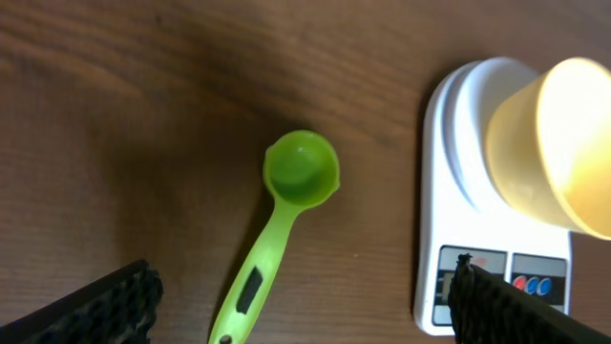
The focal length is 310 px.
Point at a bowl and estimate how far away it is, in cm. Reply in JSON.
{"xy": [563, 143], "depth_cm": 24.9}
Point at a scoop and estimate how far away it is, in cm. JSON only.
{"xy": [301, 172], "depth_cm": 19.9}
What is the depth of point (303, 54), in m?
0.225
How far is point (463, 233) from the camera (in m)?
0.224
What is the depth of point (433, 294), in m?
0.211
